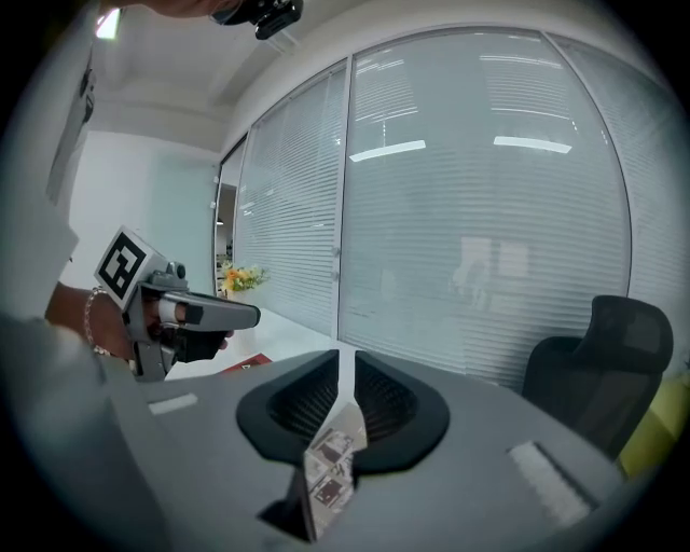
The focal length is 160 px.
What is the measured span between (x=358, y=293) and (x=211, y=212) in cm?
226.7

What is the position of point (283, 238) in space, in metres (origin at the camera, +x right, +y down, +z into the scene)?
(-0.354, -0.173, 0.840)

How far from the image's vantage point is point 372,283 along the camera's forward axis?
576 mm

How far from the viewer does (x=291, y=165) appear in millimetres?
795

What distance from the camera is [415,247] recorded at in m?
0.490

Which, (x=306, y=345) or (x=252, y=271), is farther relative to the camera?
(x=306, y=345)

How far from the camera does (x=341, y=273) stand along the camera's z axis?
2.104 ft

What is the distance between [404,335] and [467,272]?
0.289 meters

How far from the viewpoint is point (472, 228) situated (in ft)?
1.293

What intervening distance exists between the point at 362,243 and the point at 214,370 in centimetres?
66.0

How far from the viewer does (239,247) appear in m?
1.166

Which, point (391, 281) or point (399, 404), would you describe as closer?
point (399, 404)

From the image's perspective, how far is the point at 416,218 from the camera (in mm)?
480

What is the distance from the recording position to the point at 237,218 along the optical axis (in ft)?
3.888

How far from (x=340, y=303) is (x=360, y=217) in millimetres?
347

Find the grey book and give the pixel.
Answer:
(329, 465)

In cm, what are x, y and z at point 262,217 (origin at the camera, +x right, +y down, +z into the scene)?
(-55.6, -34.7, 95.6)

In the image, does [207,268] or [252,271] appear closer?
[252,271]
